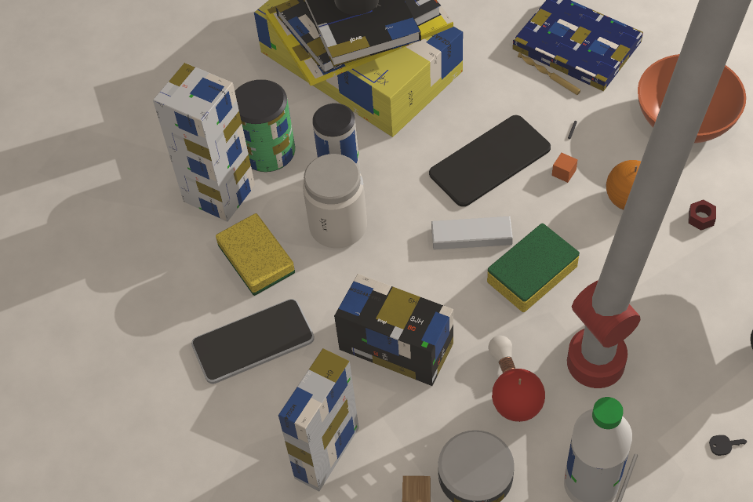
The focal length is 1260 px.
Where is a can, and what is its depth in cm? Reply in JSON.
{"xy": [266, 124], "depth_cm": 160.3}
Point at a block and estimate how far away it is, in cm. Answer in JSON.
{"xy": [471, 233], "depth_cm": 159.7}
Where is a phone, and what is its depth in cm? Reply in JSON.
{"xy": [489, 160], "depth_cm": 167.2}
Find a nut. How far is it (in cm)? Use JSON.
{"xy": [703, 209], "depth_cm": 161.2}
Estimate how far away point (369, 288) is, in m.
1.48
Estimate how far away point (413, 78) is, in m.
1.66
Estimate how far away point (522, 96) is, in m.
1.74
